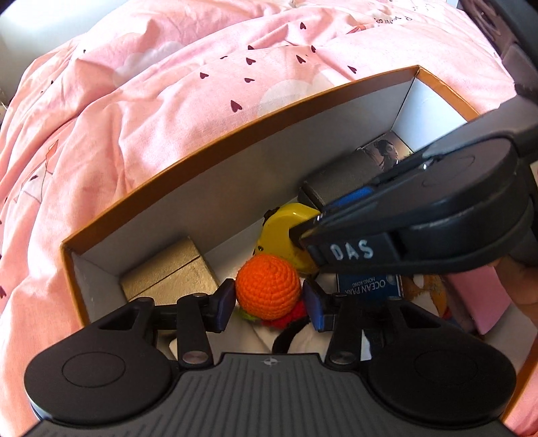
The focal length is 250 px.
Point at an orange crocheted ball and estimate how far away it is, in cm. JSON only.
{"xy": [268, 285], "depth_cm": 13.2}
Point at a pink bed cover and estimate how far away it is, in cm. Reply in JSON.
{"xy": [165, 76], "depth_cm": 31.7}
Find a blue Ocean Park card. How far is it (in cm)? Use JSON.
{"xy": [369, 287], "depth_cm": 14.8}
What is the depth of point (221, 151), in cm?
12.3
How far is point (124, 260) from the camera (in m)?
0.137
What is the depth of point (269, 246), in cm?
18.7
